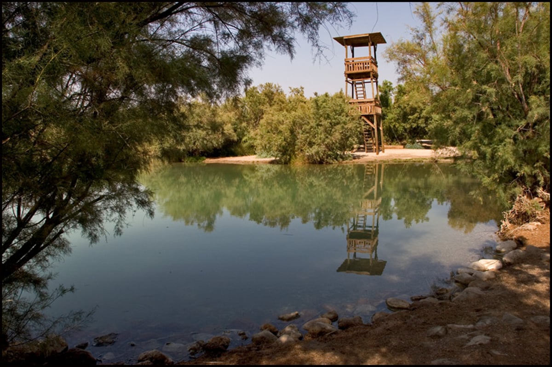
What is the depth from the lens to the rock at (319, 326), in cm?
478.5
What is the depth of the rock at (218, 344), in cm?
448.4
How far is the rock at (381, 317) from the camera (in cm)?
512.9
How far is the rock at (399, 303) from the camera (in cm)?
550.8
